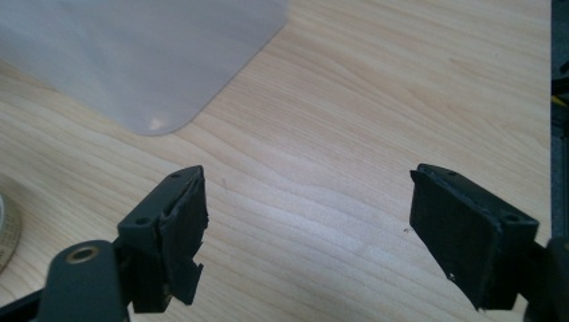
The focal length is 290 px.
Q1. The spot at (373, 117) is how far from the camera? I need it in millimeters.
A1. 203

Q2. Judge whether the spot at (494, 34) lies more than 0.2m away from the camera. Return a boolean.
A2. true

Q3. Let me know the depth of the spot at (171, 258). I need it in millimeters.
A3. 69

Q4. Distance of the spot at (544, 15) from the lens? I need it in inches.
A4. 11.4

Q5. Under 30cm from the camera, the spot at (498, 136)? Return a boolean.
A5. true

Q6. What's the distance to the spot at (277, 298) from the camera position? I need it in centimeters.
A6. 13.9

